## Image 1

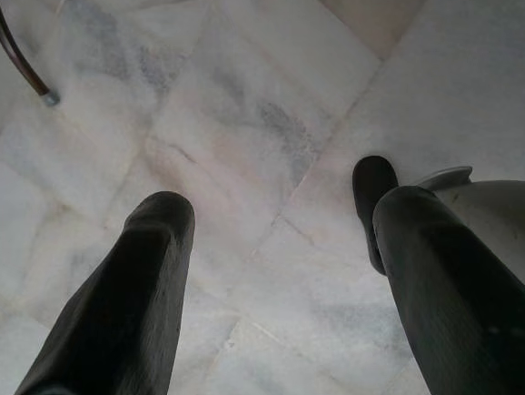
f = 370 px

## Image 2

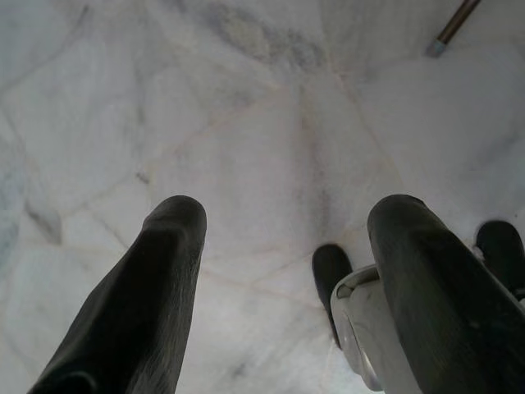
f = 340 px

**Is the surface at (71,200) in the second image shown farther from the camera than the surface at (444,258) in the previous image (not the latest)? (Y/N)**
Y.

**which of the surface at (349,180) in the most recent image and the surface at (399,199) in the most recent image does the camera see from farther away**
The surface at (349,180) in the most recent image.

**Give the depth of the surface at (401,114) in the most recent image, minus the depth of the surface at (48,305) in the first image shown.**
-12.4 centimeters.

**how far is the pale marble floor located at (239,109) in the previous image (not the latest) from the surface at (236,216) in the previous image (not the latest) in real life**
Approximately 17.9 centimeters.

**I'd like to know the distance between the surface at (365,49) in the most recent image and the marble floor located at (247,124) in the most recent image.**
Approximately 25.3 centimeters.

